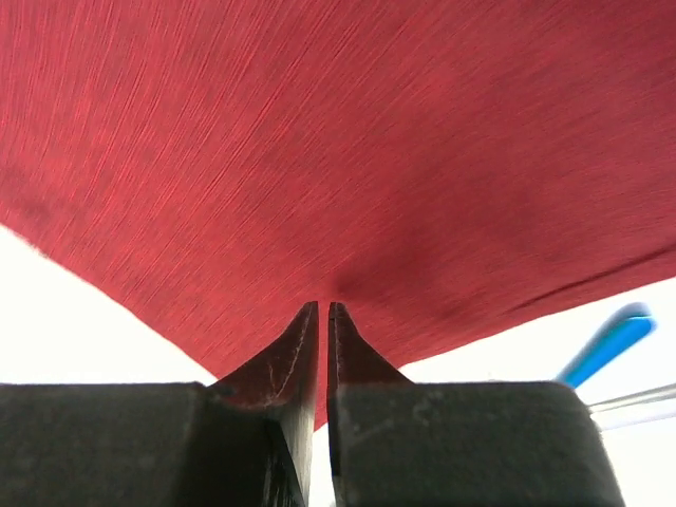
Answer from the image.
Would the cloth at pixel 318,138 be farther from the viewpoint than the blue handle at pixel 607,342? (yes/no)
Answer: no
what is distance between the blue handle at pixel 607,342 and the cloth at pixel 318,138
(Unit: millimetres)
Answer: roughly 118 millimetres
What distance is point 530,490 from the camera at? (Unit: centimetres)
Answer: roughly 2.9 centimetres
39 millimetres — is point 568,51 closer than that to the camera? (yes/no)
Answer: no
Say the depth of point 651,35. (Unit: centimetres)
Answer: roughly 8.3 centimetres
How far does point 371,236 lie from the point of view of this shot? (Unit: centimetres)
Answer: roughly 13.9 centimetres
